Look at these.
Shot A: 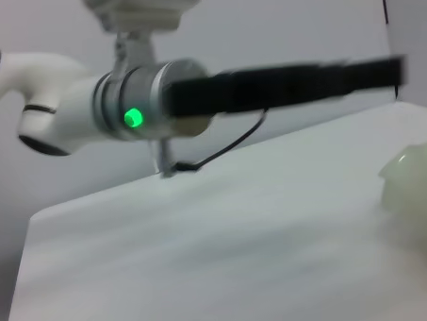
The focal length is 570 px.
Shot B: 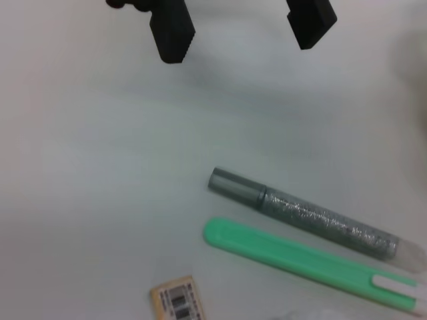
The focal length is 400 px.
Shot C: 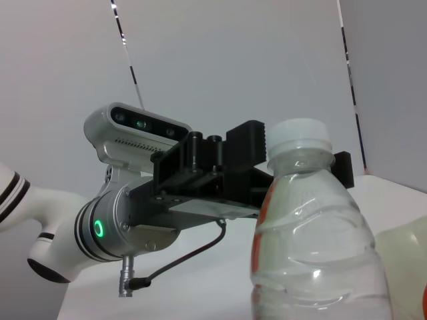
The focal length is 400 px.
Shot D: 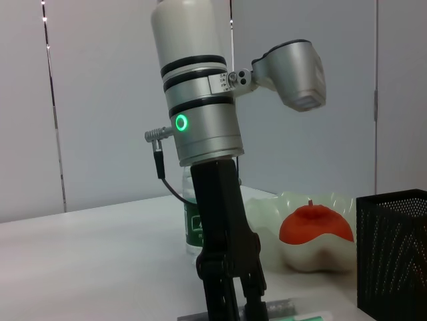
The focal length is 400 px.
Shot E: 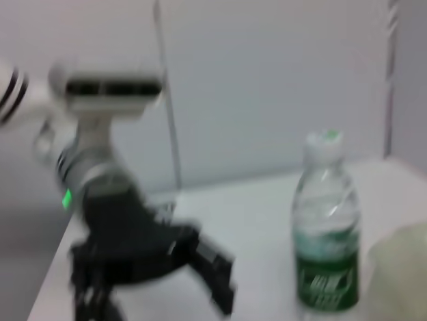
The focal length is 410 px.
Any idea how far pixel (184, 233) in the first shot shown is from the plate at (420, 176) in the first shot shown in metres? 0.260
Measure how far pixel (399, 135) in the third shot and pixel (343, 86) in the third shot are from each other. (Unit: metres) 0.158
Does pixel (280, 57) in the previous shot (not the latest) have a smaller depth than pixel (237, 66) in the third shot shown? Yes
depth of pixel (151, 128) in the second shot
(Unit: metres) 0.260
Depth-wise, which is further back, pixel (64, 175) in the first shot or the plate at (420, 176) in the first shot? pixel (64, 175) in the first shot
